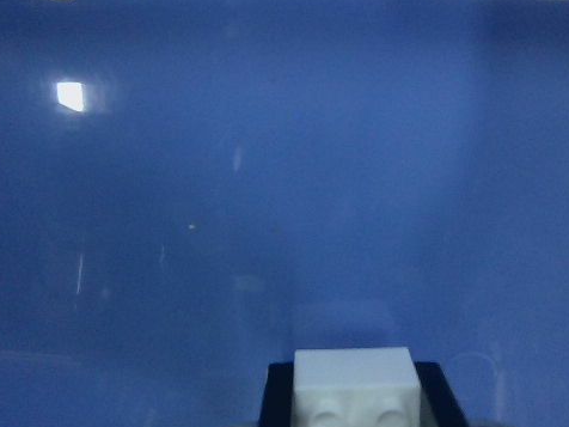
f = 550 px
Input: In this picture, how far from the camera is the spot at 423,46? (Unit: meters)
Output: 0.138 meters
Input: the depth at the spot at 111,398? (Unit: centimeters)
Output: 16.6 centimeters
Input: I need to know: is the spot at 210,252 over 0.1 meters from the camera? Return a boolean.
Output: true
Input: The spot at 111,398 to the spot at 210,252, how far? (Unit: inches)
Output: 2.1 inches
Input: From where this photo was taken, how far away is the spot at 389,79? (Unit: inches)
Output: 5.5 inches
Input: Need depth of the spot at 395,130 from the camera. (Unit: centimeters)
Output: 14.4 centimeters
